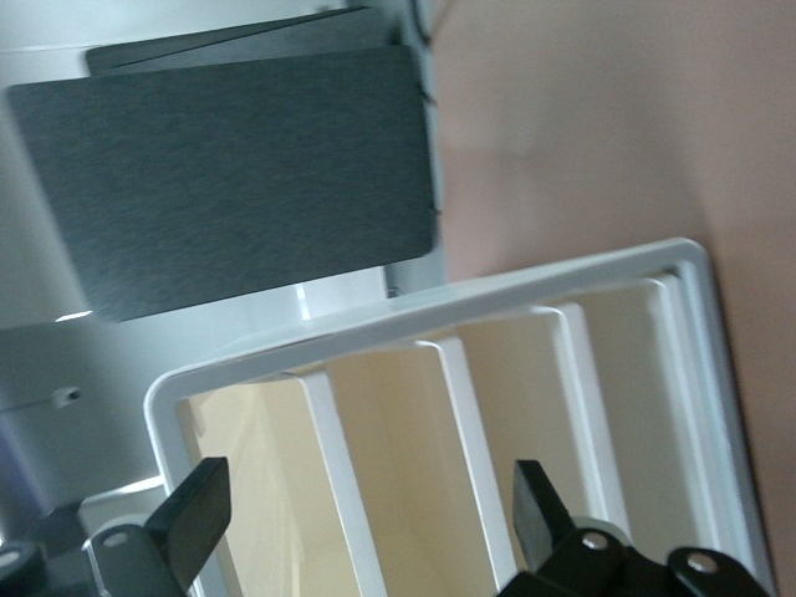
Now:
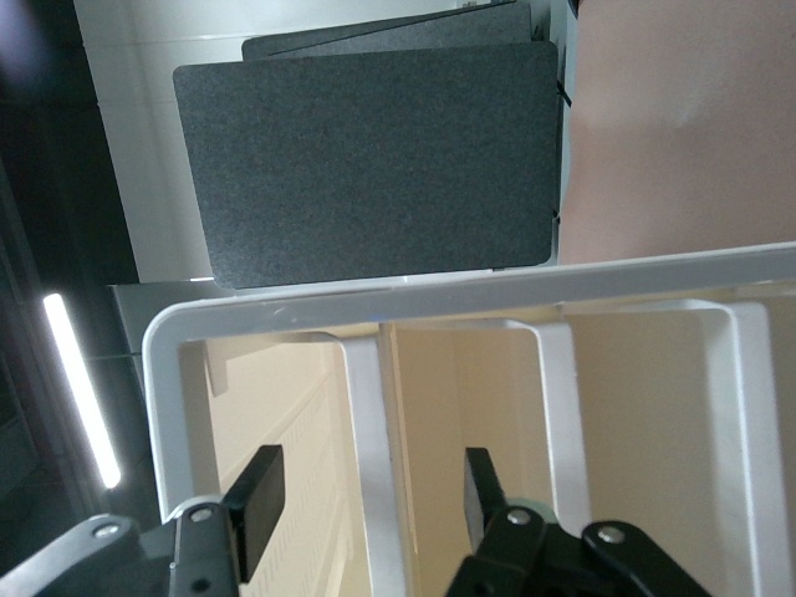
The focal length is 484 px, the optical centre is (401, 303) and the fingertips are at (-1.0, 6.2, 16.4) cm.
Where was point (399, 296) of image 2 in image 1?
[340, 338]
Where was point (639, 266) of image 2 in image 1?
[499, 293]
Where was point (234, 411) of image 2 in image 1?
[213, 445]
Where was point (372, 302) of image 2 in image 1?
[321, 346]
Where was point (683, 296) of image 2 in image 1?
[530, 305]
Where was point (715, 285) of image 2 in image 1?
[549, 295]
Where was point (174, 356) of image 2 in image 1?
[173, 412]
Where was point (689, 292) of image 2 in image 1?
[534, 302]
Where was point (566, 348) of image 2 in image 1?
[459, 353]
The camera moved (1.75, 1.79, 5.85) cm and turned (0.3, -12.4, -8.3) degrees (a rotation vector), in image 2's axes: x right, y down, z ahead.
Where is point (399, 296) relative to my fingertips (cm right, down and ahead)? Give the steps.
Same point in image 1: (340, 338)
Lens distortion: small
Without the rotation = (340, 338) rotated by (-0.3, 12.4, 8.3) degrees = (440, 339)
Shift in y = 339 - 296 = 43 px
Pixels from centre = 339 - 303 = 36 px
Depth = (focal length * move down - pixels from centre * move ahead) / shift = (484 * 1.79 - 36 * 5.85) / 43 = (866.36 - 210.6) / 43 = 655.76 / 43 = 15.3 cm
Right of the camera = (x - centre x) * depth / focal length = (399 - 401) * 15.3 / 484 = -0.1 cm
Down from the camera = (y - centre y) * depth / focal length = (296 - 303) * 15.3 / 484 = -0.2 cm
Offset = (right, down, depth) - fingertips = (-0.1, -0.2, 15.3) - (-1.0, 6.2, 16.4) = (0.9, -6.4, -1.1) cm
Between the fingers? no
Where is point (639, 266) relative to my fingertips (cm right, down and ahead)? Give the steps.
Same point in image 1: (499, 293)
Lens distortion: small
Without the rotation = (499, 293) rotated by (-0.3, 12.4, 8.3) degrees = (615, 318)
Shift in y = 318 - 266 = 52 px
Pixels from centre = 318 - 303 = 15 px
Depth = (focal length * move down - pixels from centre * move ahead) / shift = (484 * 1.79 - 15 * 5.85) / 52 = (866.36 - 87.75) / 52 = 778.61 / 52 = 15.0 cm
Right of the camera = (x - centre x) * depth / focal length = (639 - 401) * 15.0 / 484 = 7.4 cm
Down from the camera = (y - centre y) * depth / focal length = (266 - 303) * 15.0 / 484 = -1.1 cm
Offset = (right, down, depth) - fingertips = (7.4, -1.1, 15.0) - (-1.0, 6.2, 16.4) = (8.4, -7.3, -1.4) cm
Between the fingers? no
